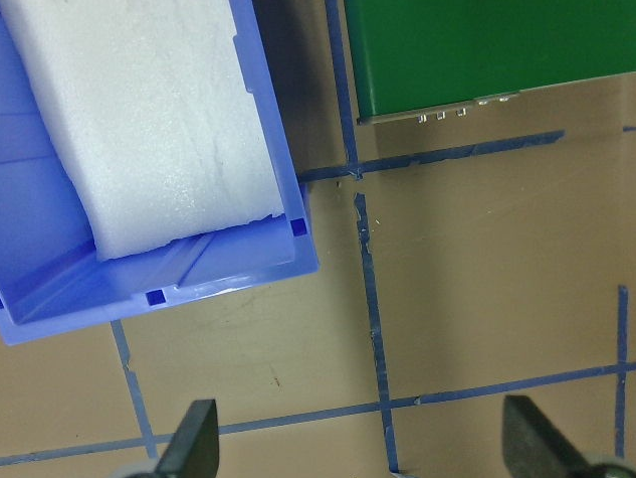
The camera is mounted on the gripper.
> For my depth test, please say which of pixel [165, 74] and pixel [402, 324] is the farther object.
Pixel [402, 324].
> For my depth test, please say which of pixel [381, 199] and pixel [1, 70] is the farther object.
Pixel [381, 199].
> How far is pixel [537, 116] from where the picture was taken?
Approximately 39.3 cm.
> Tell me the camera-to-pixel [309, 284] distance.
Approximately 42.6 cm.
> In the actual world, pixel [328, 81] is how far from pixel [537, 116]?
Approximately 17.9 cm.
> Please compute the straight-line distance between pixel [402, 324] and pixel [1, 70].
Approximately 37.6 cm.
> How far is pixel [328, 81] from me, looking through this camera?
Approximately 38.0 cm.
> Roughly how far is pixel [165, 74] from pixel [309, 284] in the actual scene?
Approximately 21.0 cm.
